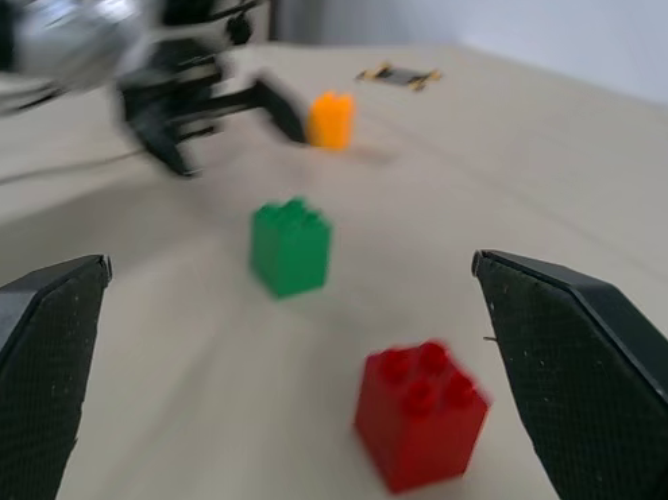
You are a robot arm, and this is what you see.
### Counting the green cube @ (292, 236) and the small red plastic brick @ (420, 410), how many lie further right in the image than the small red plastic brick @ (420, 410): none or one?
none

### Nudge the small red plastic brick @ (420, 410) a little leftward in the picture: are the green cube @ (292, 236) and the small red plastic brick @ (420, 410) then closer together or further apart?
closer together

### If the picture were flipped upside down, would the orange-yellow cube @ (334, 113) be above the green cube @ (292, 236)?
no

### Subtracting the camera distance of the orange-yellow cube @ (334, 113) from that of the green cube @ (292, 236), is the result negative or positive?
negative

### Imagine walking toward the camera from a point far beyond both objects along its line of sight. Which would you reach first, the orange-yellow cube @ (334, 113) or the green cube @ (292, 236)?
the orange-yellow cube

